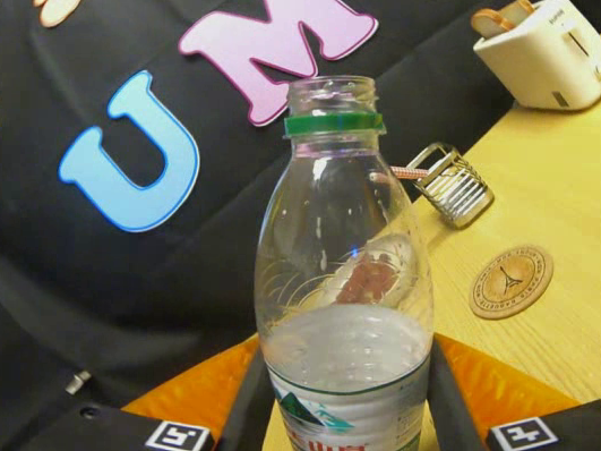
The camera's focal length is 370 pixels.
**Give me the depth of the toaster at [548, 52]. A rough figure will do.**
352 mm.

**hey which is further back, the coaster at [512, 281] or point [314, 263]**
The coaster at [512, 281].

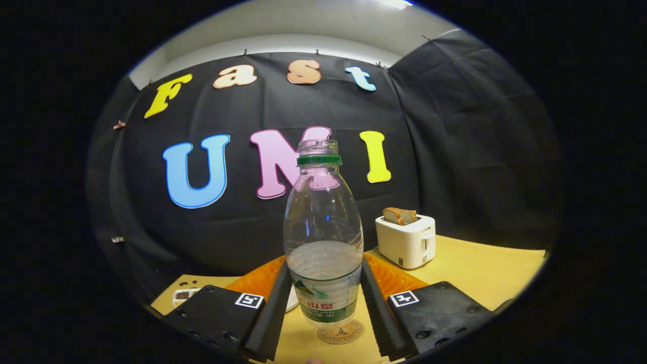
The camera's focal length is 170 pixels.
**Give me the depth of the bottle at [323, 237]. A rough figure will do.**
100 mm.

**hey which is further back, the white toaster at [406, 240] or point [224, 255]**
Point [224, 255].

